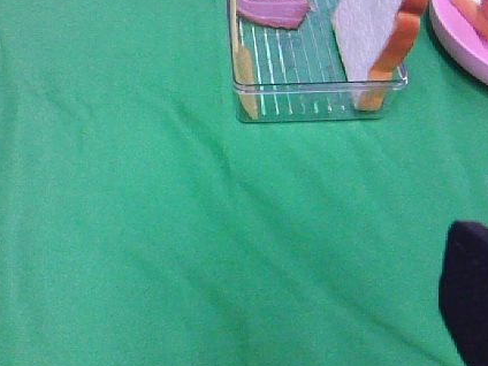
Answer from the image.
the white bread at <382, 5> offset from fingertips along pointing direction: 31.8 cm.
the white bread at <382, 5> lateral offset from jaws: Right: 12.8 cm.
